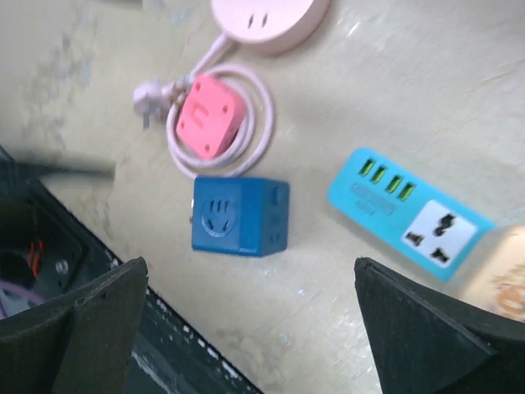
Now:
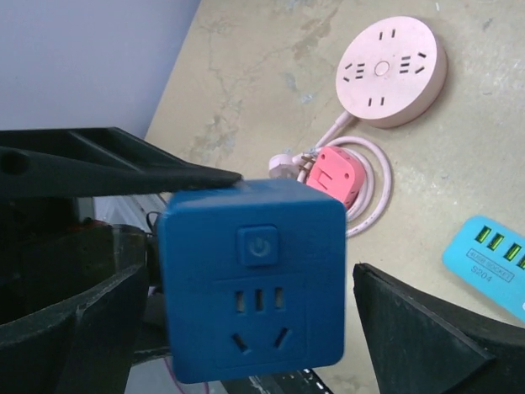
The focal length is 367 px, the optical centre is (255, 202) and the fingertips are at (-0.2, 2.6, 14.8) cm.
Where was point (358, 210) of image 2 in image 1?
[238, 150]
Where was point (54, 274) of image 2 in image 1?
out of view
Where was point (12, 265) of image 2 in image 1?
out of view
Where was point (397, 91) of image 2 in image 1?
[281, 7]
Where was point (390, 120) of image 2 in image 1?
[274, 44]
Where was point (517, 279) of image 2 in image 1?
[397, 211]
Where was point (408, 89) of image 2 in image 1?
[294, 5]
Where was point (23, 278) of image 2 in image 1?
out of view
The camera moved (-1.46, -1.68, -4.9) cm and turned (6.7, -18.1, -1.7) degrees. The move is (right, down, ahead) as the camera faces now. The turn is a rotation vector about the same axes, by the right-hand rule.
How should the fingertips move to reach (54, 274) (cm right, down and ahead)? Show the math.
In image 1: out of view, so can't triangulate
Estimated depth ≈ 16.5 cm
Right of the camera ≈ -9.2 cm
Down from the camera ≈ 3.3 cm
From the fingertips = (right, down, depth) - fingertips = (-9.2, 3.3, 16.5) - (-0.2, 2.6, 14.8) = (-9.0, 0.7, 1.7) cm
Between the fingers? no
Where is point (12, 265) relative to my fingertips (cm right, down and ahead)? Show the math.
In image 1: out of view, so can't triangulate
Estimated depth ≈ 14.8 cm
Right of the camera ≈ -10.0 cm
Down from the camera ≈ 2.6 cm
From the fingertips = (right, down, depth) - fingertips = (-10.0, 2.6, 14.8) - (-0.2, 2.6, 14.8) = (-9.8, 0.0, 0.0) cm
Between the fingers? no
